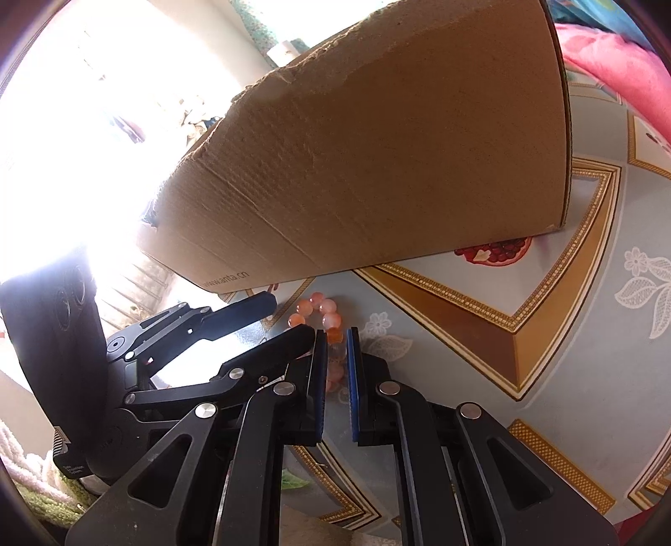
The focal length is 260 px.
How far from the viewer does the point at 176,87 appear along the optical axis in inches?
60.15

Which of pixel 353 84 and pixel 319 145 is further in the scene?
pixel 319 145

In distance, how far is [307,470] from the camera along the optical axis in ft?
0.343

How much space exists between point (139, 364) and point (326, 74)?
16.5 cm

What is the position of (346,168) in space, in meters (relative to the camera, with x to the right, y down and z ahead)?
(0.001, -0.049, 0.110)

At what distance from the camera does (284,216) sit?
147 millimetres

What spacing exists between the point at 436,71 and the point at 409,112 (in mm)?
20

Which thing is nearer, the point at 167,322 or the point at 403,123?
the point at 403,123

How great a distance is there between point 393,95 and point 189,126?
2.256 meters

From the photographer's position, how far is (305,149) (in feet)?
0.337

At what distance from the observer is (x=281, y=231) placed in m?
0.161

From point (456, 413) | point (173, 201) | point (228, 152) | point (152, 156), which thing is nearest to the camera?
point (456, 413)

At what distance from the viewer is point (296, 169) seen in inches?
4.50

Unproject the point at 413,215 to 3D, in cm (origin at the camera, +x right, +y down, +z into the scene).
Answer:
(3.7, -3.2, 12.8)

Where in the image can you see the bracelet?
(323, 315)

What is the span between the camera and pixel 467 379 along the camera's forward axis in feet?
0.309

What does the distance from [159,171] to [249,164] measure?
8.248ft

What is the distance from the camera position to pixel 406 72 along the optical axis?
66 millimetres
